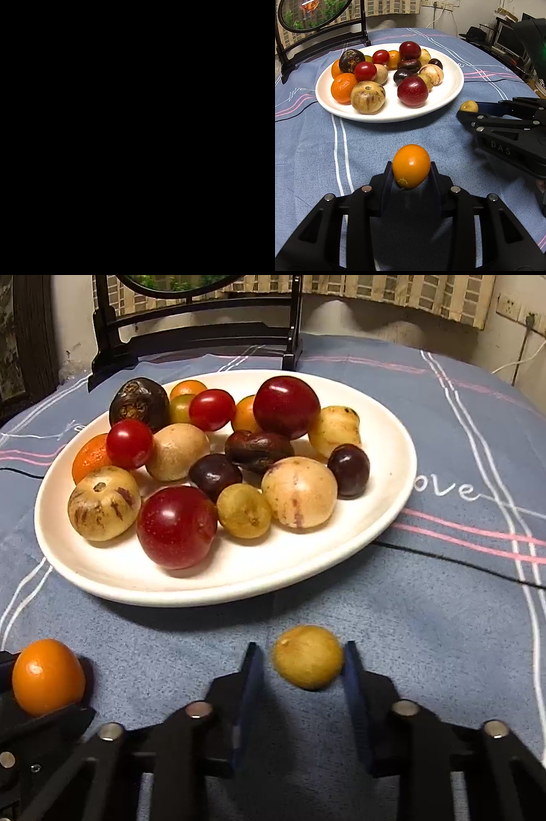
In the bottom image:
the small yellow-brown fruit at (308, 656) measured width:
1.0in
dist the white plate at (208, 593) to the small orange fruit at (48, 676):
3.1in
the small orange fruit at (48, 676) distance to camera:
3.3in
